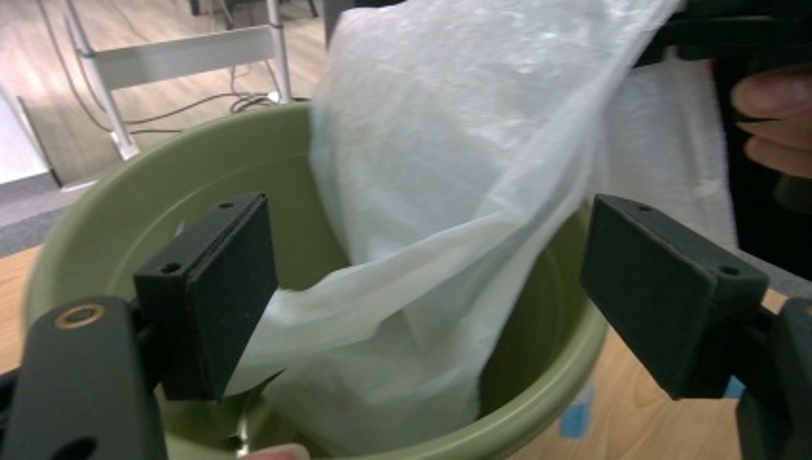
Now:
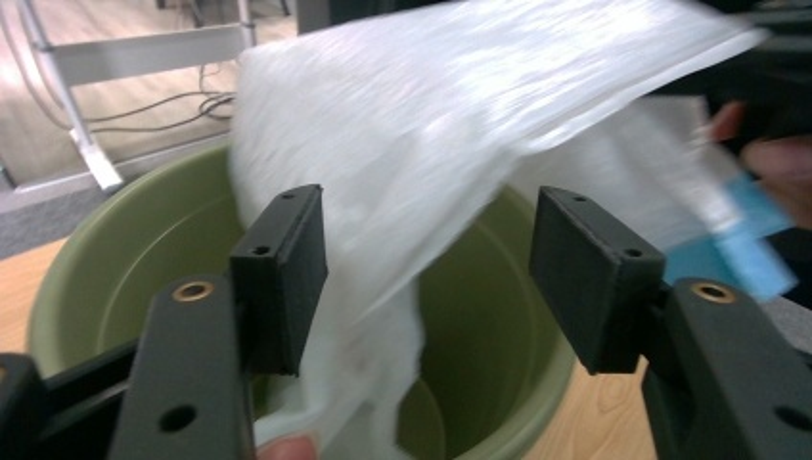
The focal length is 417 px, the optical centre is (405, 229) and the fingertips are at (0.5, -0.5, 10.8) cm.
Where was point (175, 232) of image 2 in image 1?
[186, 205]
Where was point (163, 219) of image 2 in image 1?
[174, 190]
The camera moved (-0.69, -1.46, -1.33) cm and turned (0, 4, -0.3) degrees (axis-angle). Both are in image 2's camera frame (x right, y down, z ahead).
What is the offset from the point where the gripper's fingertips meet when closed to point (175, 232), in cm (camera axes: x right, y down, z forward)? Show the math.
Same point in image 1: (186, 205)
Lens distortion: small
With the camera's turn undone = (186, 205) rotated by (0, -4, 0.3) degrees = (148, 203)
Disparity in y = 203 - 232 = -29 px
Pixels from centre = 203 - 229 = -26 px
Depth = (focal length * move down - pixels from centre * move ahead) / disparity = (417 * (-1.46) - (-26) * (-1.33)) / (-29) = (-608.82 - 34.58) / (-29) = -643.4 / (-29) = 22.2 cm
Right of the camera: about -12.4 cm
Down from the camera: about 0.2 cm
Offset = (right, down, depth) - fingertips = (-12.4, 0.2, 22.2) - (0.5, -0.5, 10.8) = (-12.9, 0.7, 11.4) cm
If I closed now, would that point be between the fingertips? no
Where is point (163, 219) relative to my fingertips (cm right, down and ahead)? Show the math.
Same point in image 1: (174, 190)
Lens distortion: small
With the camera's turn undone = (174, 190) rotated by (0, -4, 0.3) degrees = (135, 187)
Disparity in y = 187 - 219 = -32 px
Pixels from centre = 187 - 229 = -42 px
Depth = (focal length * move down - pixels from centre * move ahead) / disparity = (417 * (-1.46) - (-42) * (-1.33)) / (-32) = (-608.82 - 55.86) / (-32) = -664.68 / (-32) = 20.8 cm
Right of the camera = (x - centre x) * depth / focal length = (163 - 405) * 20.8 / 417 = -12.1 cm
Down from the camera = (y - centre y) * depth / focal length = (219 - 229) * 20.8 / 417 = -0.5 cm
Offset = (right, down, depth) - fingertips = (-12.1, -0.5, 20.8) - (0.5, -0.5, 10.8) = (-12.6, 0.0, 10.0) cm
If I closed now, would that point be between the fingertips? no
